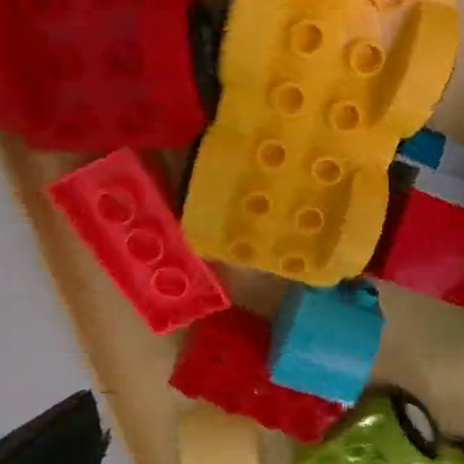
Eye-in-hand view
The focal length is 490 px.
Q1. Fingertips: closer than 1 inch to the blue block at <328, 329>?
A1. no

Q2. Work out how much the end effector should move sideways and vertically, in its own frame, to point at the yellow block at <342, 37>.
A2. 0.4 inches right, then 2.5 inches up

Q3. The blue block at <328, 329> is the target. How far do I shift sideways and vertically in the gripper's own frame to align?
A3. 0.3 inches right, then 1.2 inches down

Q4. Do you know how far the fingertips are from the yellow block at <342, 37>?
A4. 3.7 inches

